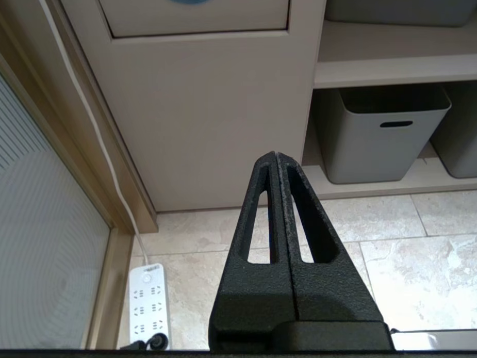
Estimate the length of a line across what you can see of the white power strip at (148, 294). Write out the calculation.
Real size ≈ 18.3 cm
Edge pixels: (148, 264), (150, 338)
Apparent size = √((150 - 148)² + (338 - 264)²) = 74 px
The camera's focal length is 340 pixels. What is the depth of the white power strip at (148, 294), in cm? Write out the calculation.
Distance = focal length · real size / apparent size = 340 · 18.3 / 74 = 84.1 cm
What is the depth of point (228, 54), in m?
0.601
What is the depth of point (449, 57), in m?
0.723
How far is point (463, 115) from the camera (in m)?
0.926
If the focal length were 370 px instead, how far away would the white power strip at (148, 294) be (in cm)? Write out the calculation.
Distance = focal length · real size / apparent size = 370 · 18.3 / 74 = 91.5 cm
